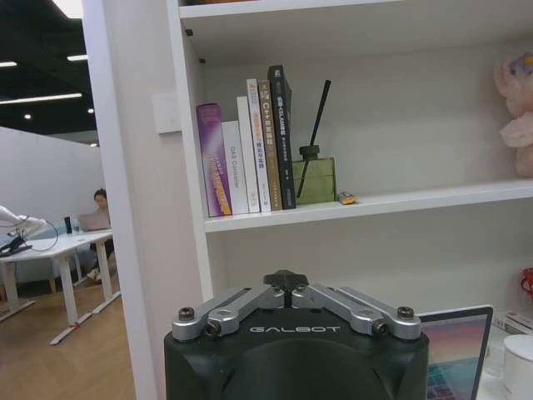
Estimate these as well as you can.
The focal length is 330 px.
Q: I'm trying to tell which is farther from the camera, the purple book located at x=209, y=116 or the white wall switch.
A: When the purple book located at x=209, y=116 and the white wall switch are compared by camera distance, the farther is the white wall switch.
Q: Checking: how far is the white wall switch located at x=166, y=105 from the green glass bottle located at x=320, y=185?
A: The distance separating the white wall switch located at x=166, y=105 and the green glass bottle located at x=320, y=185 is roughly 15.9 in.
